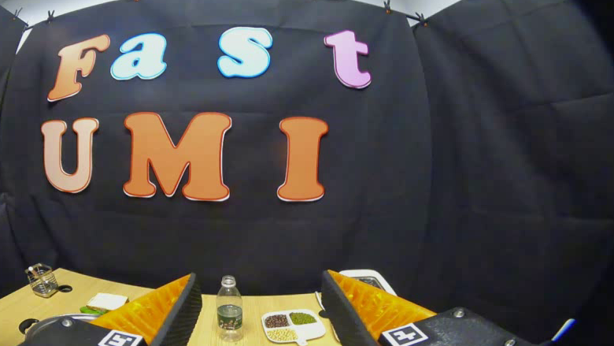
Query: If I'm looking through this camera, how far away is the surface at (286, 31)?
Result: Approx. 79 cm.
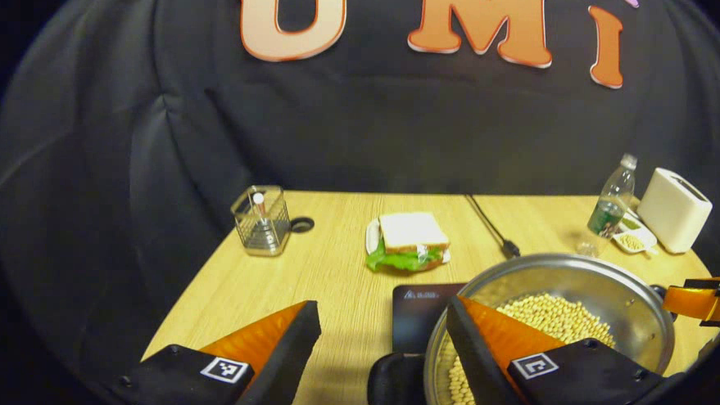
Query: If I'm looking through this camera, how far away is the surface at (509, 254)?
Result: Approx. 43 cm.
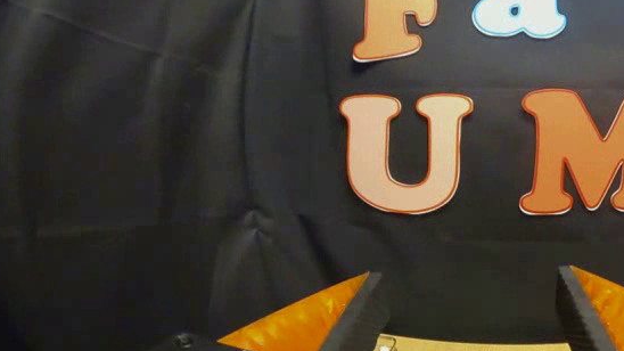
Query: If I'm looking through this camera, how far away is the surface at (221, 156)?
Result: Approx. 86 cm.
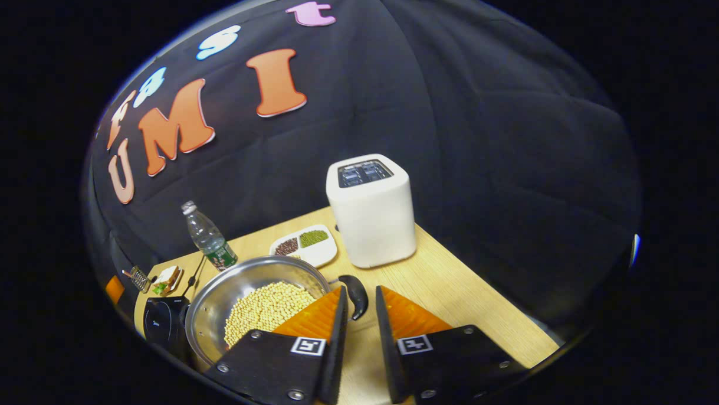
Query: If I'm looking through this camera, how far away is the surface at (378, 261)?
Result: Approx. 28 cm.
